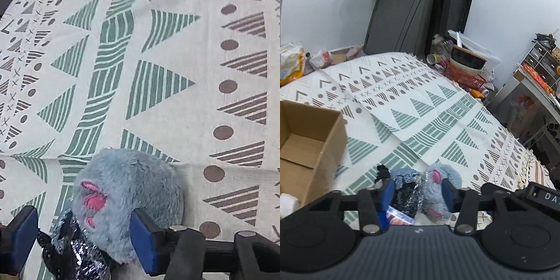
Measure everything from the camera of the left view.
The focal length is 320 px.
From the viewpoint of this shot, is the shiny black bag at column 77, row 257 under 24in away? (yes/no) yes
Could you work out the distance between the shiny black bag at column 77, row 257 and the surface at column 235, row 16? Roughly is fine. Looks like 11in.
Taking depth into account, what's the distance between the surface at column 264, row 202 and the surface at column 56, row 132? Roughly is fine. approx 11in
